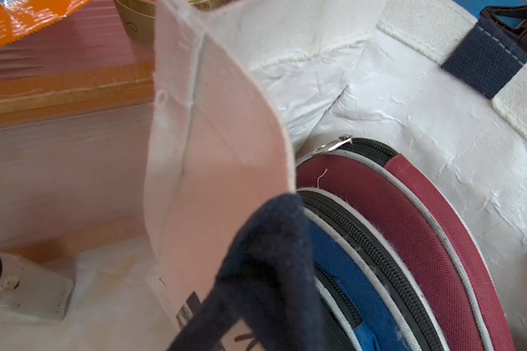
So how far away from us is the navy fabric strap located at [488, 58] in this picture?
Answer:
6.0 inches
Hey, how wide's the navy fabric strap located at [488, 58]?
Answer:
1.2 inches
